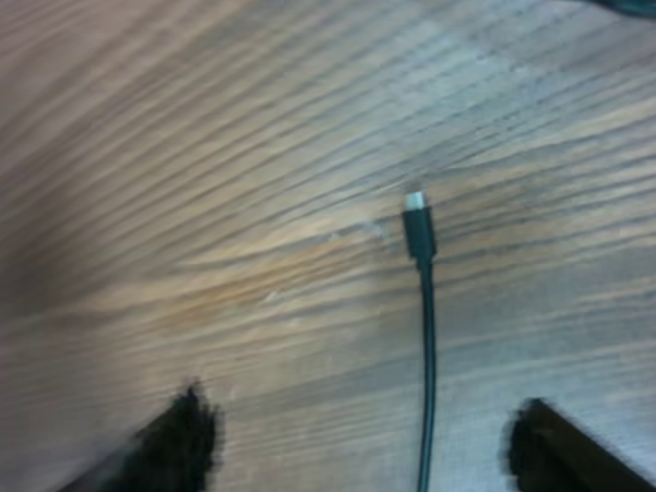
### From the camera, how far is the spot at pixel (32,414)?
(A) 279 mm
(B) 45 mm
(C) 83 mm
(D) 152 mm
(A)

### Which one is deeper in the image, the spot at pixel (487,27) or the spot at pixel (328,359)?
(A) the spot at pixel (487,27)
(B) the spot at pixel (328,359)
(B)

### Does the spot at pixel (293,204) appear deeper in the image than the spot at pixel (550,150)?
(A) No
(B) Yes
(B)

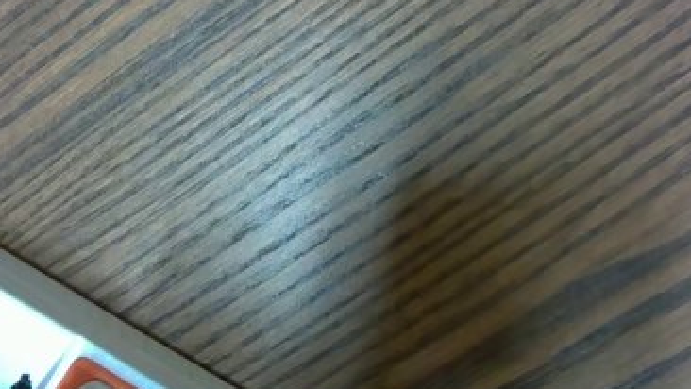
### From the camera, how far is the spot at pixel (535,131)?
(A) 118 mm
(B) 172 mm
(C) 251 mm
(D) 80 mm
(A)

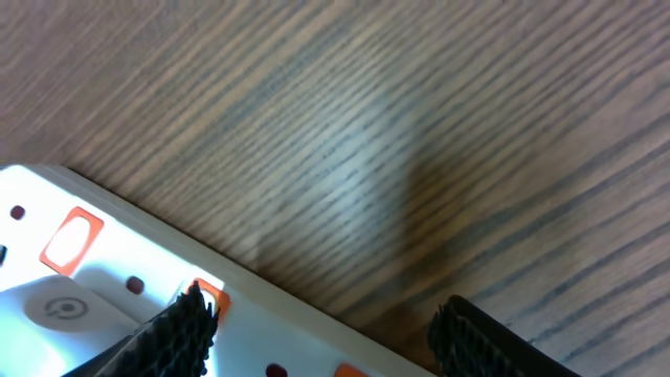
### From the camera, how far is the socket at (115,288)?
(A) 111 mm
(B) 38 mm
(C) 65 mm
(A)

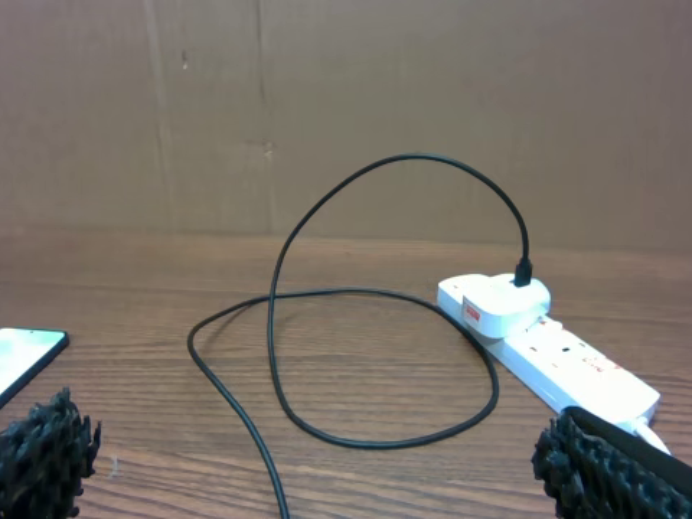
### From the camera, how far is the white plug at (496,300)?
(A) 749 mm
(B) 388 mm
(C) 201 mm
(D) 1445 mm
(B)

